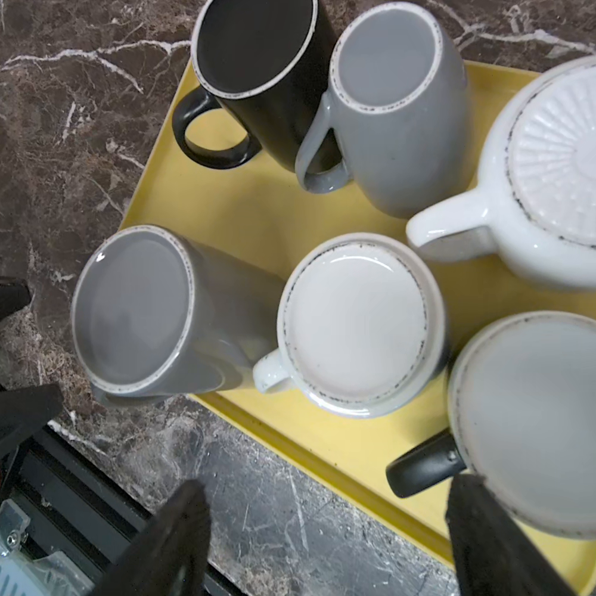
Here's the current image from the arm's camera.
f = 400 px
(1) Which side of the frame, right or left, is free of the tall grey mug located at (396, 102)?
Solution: left
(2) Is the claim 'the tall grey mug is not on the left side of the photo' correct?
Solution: yes
